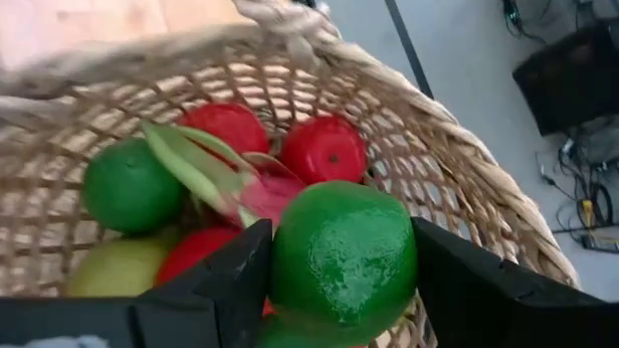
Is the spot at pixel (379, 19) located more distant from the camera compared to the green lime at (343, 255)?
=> yes
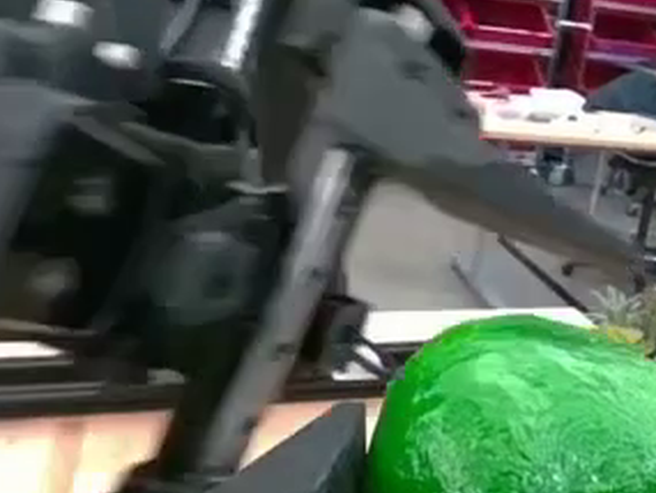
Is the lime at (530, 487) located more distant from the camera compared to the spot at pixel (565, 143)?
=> no
